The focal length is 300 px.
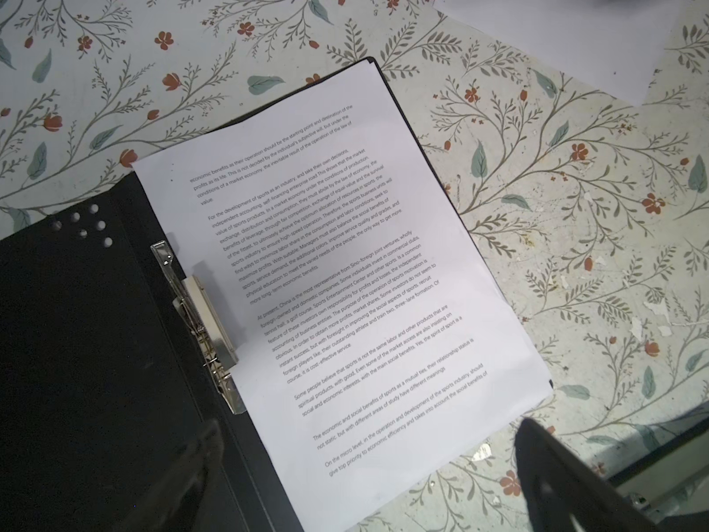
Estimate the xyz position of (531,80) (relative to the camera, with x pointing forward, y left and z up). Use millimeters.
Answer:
(267, -162, 159)

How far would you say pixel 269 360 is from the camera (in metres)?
0.234

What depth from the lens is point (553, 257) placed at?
0.246 m

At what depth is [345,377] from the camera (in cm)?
23.4

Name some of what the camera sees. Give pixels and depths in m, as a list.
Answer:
- folder (57, 345): 0.244 m
- metal clip (204, 317): 0.218 m

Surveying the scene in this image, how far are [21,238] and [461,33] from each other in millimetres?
415

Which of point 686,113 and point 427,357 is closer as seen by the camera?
point 427,357

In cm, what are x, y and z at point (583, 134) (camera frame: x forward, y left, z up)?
(25.9, -20.6, 11.0)

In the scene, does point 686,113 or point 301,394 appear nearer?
point 301,394

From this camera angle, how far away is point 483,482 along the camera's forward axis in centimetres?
22.6

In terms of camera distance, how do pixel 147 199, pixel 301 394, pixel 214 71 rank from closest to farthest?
pixel 301 394 < pixel 147 199 < pixel 214 71

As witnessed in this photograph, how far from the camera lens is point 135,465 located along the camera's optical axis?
0.230 m

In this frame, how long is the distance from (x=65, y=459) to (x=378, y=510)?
0.781ft

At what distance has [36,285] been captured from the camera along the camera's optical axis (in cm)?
25.1

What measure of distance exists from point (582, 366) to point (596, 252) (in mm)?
90

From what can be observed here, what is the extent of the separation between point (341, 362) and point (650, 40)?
0.397 m

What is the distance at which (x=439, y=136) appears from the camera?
26.2cm

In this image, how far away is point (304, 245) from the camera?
0.246m
